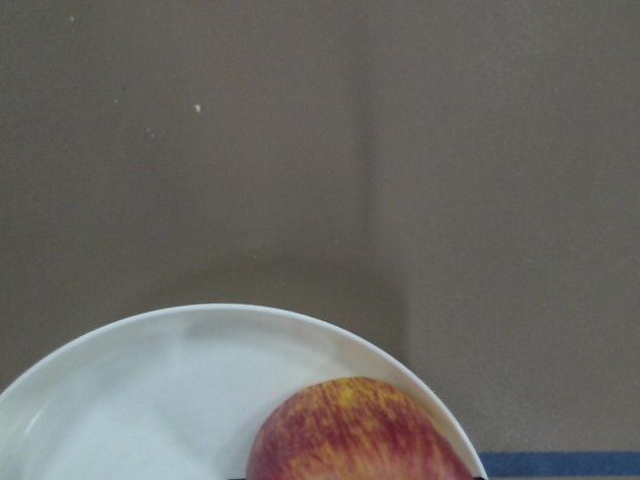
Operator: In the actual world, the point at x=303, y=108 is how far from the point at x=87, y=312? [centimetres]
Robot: It comes to 10.4 centimetres.
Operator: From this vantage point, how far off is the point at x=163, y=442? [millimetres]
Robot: It's about 163 millimetres away.
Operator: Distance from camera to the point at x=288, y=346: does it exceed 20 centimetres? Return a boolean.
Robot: false
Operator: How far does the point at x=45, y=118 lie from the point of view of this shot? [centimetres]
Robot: It's 15.9 centimetres away.
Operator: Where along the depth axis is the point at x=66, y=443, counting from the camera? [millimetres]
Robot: It's roughly 161 millimetres from the lens.
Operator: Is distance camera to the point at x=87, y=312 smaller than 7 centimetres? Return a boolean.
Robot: false
